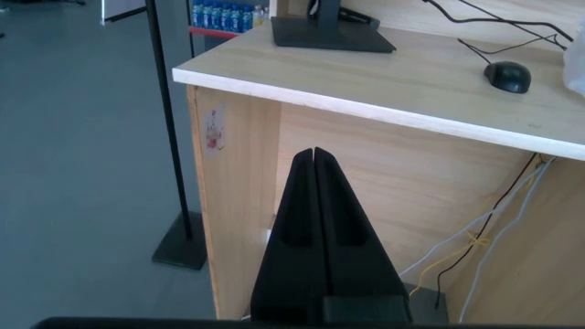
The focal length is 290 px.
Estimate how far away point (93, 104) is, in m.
2.013
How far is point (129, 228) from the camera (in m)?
1.284
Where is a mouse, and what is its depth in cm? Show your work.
Pixel: (506, 73)
Edge pixels: (484, 69), (530, 82)
Size in the image = sqrt((530 - 484)**2 + (82 - 69)**2) = 48 px
Real size ~ 6.9 cm
Depth = focal length * real size / size in the image = 290 * 6.9 / 48 = 41.7 cm
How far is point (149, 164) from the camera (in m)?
1.599
